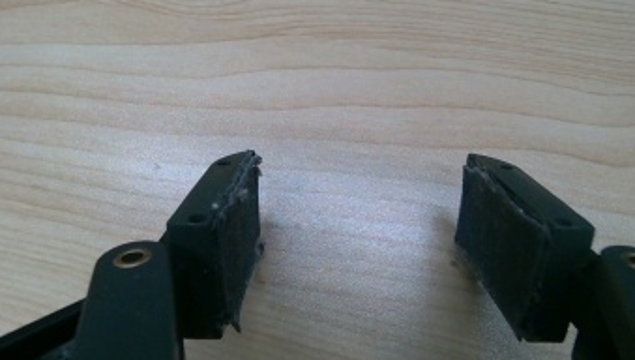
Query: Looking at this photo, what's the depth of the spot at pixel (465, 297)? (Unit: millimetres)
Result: 101 millimetres
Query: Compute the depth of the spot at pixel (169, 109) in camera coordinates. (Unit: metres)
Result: 0.128 metres
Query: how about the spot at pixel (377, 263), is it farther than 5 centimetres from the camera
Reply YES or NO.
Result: YES
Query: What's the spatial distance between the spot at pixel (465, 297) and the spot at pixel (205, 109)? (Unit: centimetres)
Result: 9.2 centimetres
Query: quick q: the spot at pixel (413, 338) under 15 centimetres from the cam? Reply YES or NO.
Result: YES
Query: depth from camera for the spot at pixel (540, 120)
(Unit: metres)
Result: 0.125 metres
